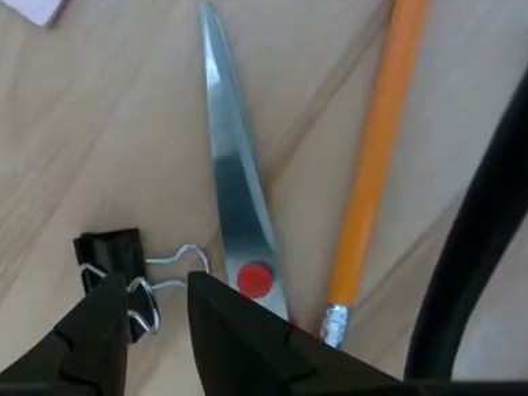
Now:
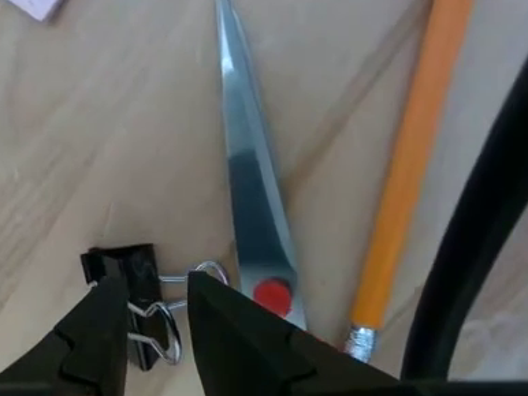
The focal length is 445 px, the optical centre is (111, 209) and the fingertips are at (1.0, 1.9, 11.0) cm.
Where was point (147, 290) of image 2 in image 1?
[132, 269]
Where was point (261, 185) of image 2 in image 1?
[245, 182]
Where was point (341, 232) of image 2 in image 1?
[317, 220]
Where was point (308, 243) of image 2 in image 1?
[287, 230]
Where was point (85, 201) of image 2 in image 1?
[80, 190]
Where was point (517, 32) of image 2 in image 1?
[475, 34]
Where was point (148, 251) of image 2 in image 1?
[134, 235]
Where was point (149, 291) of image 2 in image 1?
[134, 271]
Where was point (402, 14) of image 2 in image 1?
[370, 15]
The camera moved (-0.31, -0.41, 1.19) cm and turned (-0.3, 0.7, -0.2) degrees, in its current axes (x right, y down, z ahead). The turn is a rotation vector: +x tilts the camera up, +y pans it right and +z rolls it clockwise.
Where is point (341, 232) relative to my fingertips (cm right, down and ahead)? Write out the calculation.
Same point in image 1: (317, 220)
Lens distortion: small
With the camera's turn undone = (317, 220) rotated by (0.3, -0.7, 0.2) degrees = (310, 218)
Shift in x = 310 - 341 = -31 px
Pixels from centre = 310 - 111 = 199 px
Depth = (focal length × move right - pixels from centre × move ahead) / shift = (445 × (-0.31) - 199 × 1.19) / (-31) = (-137.95 - 236.81) / (-31) = -374.76 / (-31) = 12.1 cm
Right of the camera = (x - centre x) × depth / focal length = (341 - 111) × 12.1 / 445 = 6.3 cm
Down from the camera = (y - centre y) × depth / focal length = (232 - 209) × 12.1 / 445 = 0.6 cm
Offset = (right, down, depth) - fingertips = (6.3, 0.6, 12.1) - (1.0, 1.9, 11.0) = (5.3, -1.3, 1.1) cm
Between the fingers? no
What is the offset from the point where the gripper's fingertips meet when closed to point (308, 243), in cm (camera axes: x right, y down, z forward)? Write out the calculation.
Same point in image 1: (287, 230)
Lens distortion: small
With the camera's turn undone = (287, 230) rotated by (0.3, -0.7, 0.2) degrees = (281, 228)
Shift in x = 281 - 308 = -27 px
Pixels from centre = 281 - 111 = 170 px
Depth = (focal length × move right - pixels from centre × move ahead) / shift = (445 × (-0.31) - 170 × 1.19) / (-27) = (-137.95 - 202.3) / (-27) = -340.25 / (-27) = 12.6 cm
Right of the camera = (x - centre x) × depth / focal length = (308 - 111) × 12.6 / 445 = 5.6 cm
Down from the camera = (y - centre y) × depth / focal length = (243 - 209) × 12.6 / 445 = 1.0 cm
Offset = (right, down, depth) - fingertips = (5.6, 1.0, 12.6) - (1.0, 1.9, 11.0) = (4.6, -0.9, 1.6) cm
Between the fingers? no
